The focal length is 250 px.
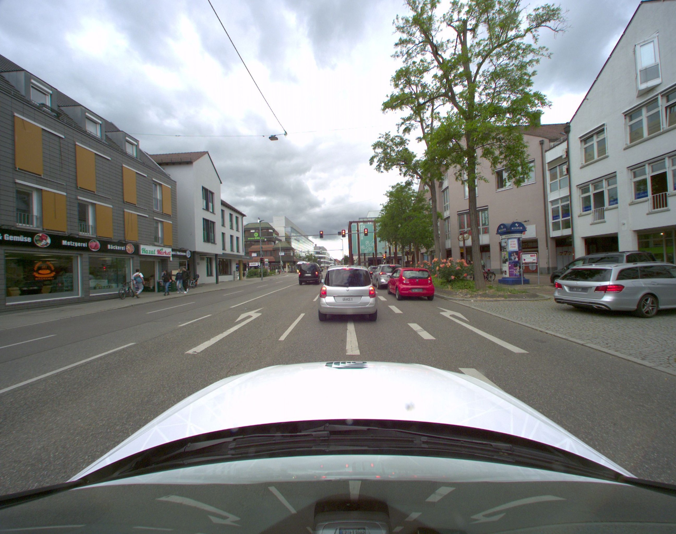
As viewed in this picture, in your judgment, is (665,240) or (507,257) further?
(665,240)

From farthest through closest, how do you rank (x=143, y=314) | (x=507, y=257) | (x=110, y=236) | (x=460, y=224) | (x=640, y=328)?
(x=460, y=224) > (x=507, y=257) > (x=110, y=236) > (x=143, y=314) > (x=640, y=328)

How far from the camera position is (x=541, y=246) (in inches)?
918

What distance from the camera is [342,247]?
6513 cm

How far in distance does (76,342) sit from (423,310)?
357 inches

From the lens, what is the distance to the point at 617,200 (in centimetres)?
1607

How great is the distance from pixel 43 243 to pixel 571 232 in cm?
3368

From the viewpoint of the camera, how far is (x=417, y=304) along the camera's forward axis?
32.0 ft

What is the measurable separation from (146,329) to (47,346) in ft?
5.44

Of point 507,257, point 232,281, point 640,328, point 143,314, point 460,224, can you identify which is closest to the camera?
point 640,328

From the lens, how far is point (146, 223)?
1780cm

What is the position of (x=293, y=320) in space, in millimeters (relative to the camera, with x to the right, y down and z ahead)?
(-1385, 1527, 7151)

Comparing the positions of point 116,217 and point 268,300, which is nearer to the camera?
point 268,300

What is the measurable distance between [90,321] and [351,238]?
191ft

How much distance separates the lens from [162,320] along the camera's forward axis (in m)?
7.68

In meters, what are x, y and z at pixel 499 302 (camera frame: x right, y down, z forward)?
(6.02, 1.41, 9.70)

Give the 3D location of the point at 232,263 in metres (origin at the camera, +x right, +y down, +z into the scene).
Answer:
(-16.12, -0.25, 36.85)

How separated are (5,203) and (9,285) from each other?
3.28 metres

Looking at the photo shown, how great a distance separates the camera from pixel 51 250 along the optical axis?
38.8ft

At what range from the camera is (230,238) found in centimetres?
3695

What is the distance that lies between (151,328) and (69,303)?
1059 centimetres

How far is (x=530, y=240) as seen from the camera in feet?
84.5
